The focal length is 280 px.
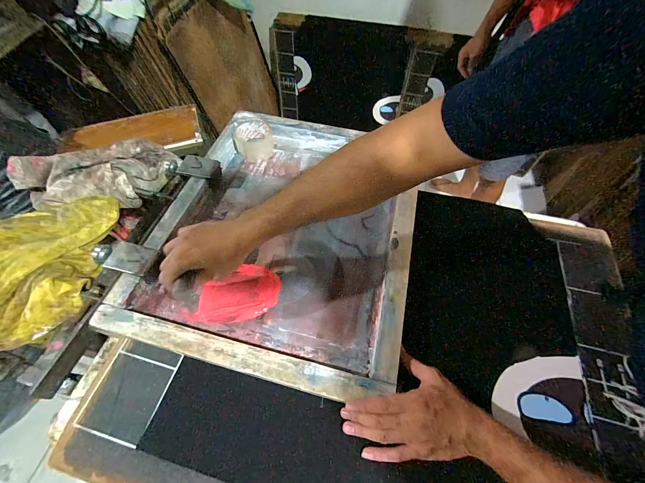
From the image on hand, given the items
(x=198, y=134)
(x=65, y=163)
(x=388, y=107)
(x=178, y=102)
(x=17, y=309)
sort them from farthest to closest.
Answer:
(x=388, y=107) > (x=178, y=102) > (x=198, y=134) > (x=65, y=163) > (x=17, y=309)

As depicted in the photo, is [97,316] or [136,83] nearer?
[97,316]

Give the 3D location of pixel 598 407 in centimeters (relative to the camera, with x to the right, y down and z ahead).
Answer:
(39.4, 23.8, 39.7)

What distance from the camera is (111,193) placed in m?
0.564

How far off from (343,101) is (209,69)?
3.014 ft

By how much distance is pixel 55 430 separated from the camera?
1.284ft

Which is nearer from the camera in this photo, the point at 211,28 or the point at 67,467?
the point at 67,467

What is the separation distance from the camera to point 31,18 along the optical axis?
0.872 metres

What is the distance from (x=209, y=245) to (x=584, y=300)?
24.04 inches

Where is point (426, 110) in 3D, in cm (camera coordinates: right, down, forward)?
(11.0, -13.9, 29.5)

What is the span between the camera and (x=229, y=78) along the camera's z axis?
139.5cm

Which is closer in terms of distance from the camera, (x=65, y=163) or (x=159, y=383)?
(x=159, y=383)

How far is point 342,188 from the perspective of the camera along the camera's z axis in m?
0.331

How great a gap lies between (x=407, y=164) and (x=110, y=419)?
0.523 m

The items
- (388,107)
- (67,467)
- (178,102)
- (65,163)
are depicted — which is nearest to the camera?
(67,467)

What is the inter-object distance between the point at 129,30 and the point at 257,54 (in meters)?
0.696

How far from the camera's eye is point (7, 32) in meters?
0.882

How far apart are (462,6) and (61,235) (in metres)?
1.672

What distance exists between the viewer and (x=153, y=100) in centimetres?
126.8

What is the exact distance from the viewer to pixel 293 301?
1.567 feet

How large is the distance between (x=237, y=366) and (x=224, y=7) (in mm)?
1443

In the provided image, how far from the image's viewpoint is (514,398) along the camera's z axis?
40.6cm

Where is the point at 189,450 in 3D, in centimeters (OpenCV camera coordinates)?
(-18.0, 28.4, 37.7)
